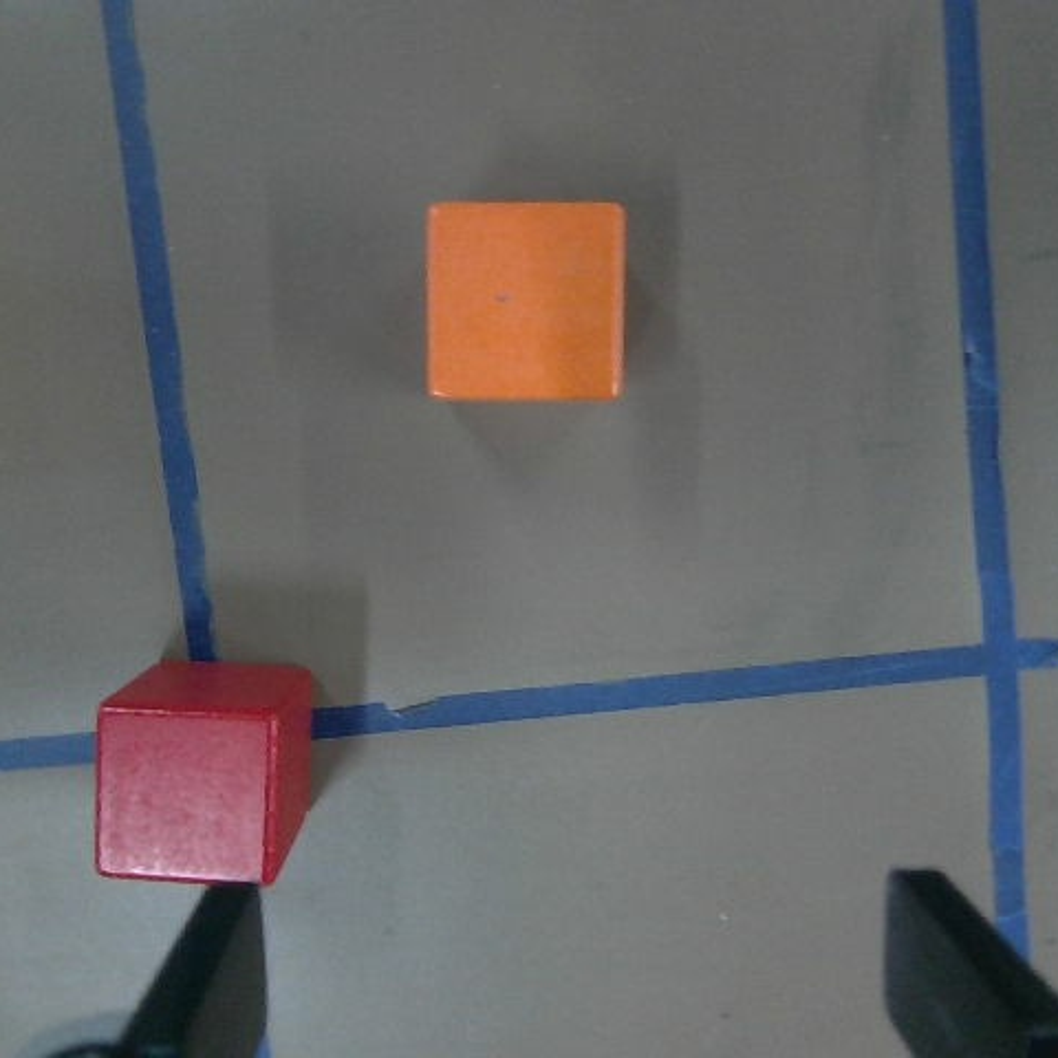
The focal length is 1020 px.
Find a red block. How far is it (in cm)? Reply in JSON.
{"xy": [206, 739], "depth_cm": 26.9}
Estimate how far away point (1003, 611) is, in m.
0.311
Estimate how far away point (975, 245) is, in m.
0.299
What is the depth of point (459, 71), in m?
0.296
